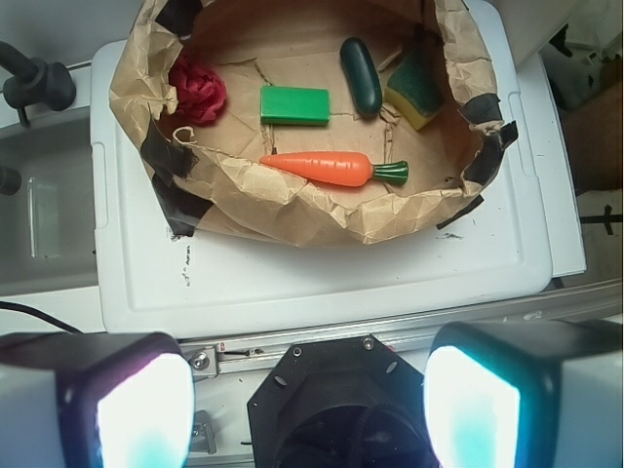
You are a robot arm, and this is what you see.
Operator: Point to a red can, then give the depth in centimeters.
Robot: This image doesn't seem to have a red can in it.
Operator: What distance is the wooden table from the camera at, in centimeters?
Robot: I'd need a view that shows the wooden table, and this one doesn't.
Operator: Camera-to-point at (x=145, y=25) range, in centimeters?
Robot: Around 19.1 centimetres
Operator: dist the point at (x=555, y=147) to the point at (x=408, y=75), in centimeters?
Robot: Around 16.3 centimetres
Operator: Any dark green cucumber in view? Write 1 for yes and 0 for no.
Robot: 1
